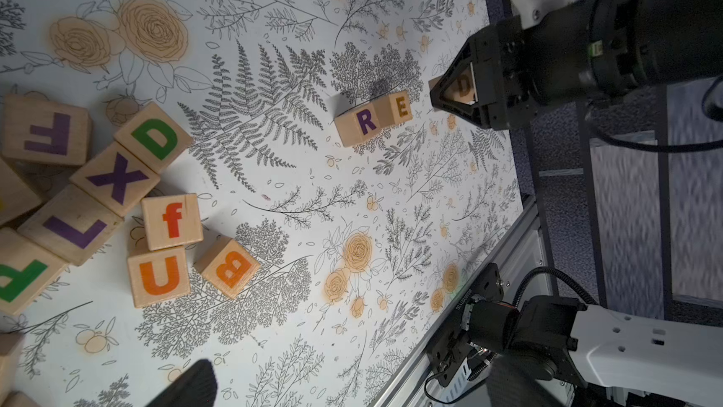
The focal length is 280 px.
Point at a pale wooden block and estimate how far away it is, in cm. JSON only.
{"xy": [47, 128], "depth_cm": 14.2}
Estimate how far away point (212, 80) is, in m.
0.214
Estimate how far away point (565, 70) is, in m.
0.171
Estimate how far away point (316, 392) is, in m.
0.276
